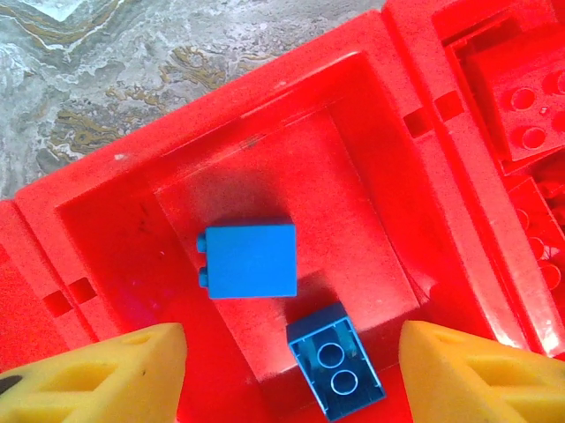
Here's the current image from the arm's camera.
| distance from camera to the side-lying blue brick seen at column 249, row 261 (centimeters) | 14.8 |
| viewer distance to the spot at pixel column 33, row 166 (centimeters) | 17.6 |
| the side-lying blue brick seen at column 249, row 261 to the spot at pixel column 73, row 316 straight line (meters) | 0.066 |
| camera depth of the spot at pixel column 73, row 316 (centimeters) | 10.4 |
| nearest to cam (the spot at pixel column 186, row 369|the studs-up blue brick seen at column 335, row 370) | spot at pixel column 186, row 369 |
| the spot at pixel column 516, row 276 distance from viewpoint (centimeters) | 10.4 |
